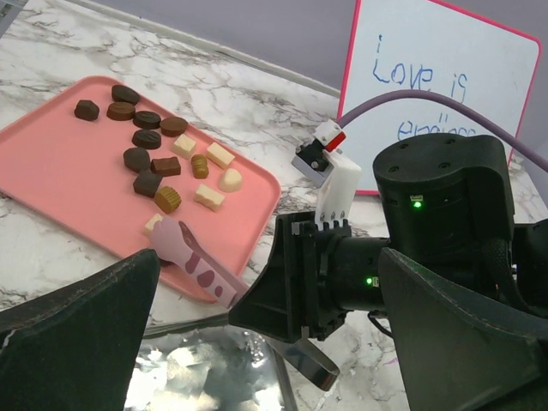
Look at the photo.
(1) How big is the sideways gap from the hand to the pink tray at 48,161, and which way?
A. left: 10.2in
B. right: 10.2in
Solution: A
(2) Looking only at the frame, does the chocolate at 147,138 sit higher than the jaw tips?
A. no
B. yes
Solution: B
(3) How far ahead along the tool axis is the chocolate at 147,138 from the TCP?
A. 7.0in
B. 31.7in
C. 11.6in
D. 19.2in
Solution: C
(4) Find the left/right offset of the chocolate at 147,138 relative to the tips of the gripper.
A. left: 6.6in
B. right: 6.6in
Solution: A
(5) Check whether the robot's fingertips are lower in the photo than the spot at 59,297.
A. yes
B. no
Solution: B
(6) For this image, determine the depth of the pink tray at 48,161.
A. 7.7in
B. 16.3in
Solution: B
